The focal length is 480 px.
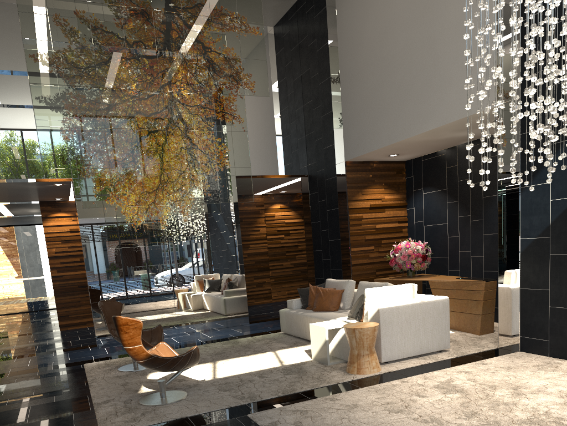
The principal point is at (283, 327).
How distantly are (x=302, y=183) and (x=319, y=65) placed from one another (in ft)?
7.01

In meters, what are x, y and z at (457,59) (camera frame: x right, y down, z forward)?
(2.11, -3.25, 5.80)

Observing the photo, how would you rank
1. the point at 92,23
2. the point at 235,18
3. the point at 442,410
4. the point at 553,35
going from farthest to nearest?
1. the point at 235,18
2. the point at 92,23
3. the point at 553,35
4. the point at 442,410

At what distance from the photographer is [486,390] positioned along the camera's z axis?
4.30 meters

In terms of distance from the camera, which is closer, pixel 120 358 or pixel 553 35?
pixel 553 35

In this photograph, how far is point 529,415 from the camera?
3653 millimetres

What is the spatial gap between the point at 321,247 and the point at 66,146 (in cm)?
475

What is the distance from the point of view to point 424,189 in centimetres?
844

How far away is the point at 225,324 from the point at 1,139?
15.2ft

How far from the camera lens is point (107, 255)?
8.11 metres

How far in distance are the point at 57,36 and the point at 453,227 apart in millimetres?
6561

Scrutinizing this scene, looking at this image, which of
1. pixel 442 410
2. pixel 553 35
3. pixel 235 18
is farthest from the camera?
pixel 235 18

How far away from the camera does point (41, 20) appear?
6539 mm

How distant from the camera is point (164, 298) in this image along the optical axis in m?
8.60

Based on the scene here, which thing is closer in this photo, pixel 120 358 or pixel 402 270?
pixel 120 358

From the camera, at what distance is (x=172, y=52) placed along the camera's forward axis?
7.30 m

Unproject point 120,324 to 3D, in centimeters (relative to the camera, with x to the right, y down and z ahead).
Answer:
(-152, -3, 444)

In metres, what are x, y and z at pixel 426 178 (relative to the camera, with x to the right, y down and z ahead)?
(2.50, -2.61, 8.35)

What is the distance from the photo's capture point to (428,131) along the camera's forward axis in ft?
21.2

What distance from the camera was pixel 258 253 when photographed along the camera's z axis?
12.4 meters

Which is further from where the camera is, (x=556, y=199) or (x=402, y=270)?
(x=402, y=270)

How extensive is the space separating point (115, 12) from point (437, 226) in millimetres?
5976

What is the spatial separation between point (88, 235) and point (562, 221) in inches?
269
